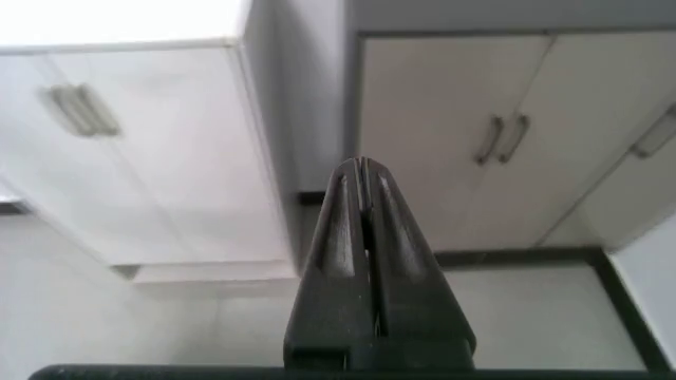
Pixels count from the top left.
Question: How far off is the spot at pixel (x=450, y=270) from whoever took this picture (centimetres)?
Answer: It's roughly 116.1 cm from the lens.

